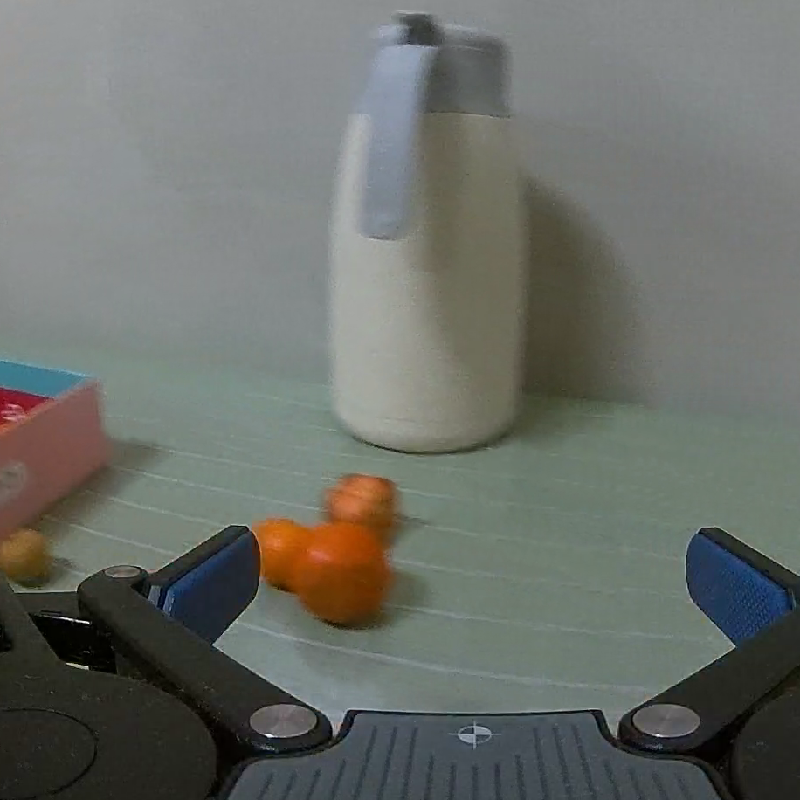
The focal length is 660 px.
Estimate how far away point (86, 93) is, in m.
0.556
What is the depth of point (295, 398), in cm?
50.0
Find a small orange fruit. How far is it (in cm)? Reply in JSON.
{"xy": [342, 574], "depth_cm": 24.4}
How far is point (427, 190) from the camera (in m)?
0.354
